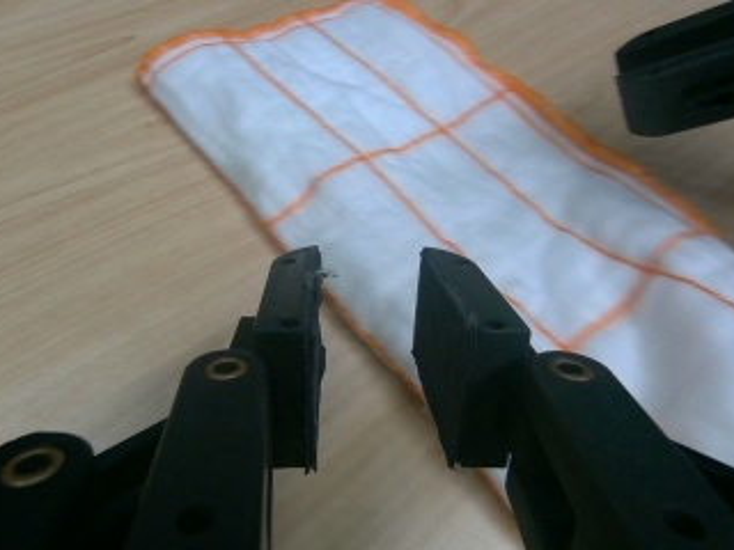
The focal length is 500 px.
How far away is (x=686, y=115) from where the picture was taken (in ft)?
0.55

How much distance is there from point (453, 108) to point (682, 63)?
0.255ft

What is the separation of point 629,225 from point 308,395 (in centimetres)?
14.6

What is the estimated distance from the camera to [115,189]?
0.17m

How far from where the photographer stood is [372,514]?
0.13 m

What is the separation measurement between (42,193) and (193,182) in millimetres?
53

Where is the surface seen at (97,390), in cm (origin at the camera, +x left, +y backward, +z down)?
(7.7, -13.5, 3.3)

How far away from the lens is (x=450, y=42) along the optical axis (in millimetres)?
226

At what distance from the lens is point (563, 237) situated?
18.3 cm

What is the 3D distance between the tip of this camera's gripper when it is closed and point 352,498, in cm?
5.5

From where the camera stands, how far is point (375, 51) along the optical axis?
0.22 m

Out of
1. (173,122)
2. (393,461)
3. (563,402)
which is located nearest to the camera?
(563,402)

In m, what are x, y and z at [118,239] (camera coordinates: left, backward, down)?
(0.085, -0.163, -0.012)

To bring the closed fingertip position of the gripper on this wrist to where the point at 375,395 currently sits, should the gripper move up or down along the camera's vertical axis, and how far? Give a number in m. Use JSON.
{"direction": "down", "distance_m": 0.028}

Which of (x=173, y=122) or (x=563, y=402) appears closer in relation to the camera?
(x=563, y=402)

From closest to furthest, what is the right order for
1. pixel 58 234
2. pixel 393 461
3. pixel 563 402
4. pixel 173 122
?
pixel 563 402
pixel 393 461
pixel 58 234
pixel 173 122

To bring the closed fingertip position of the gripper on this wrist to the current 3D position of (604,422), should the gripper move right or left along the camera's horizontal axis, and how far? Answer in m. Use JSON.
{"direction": "right", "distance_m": 0.029}

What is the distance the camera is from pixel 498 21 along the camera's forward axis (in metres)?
0.28

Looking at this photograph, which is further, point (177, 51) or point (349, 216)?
point (177, 51)

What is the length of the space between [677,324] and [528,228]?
0.178ft

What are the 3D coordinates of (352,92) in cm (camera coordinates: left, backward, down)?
(0.7, -20.4, -7.5)

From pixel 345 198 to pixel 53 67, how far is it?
0.488 ft

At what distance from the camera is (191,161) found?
0.614 feet

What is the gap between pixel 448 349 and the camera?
83mm

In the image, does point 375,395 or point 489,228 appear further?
point 489,228

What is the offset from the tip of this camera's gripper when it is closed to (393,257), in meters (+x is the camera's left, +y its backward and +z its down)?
(-0.008, -0.045, -0.013)

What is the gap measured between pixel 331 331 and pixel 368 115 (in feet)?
0.30
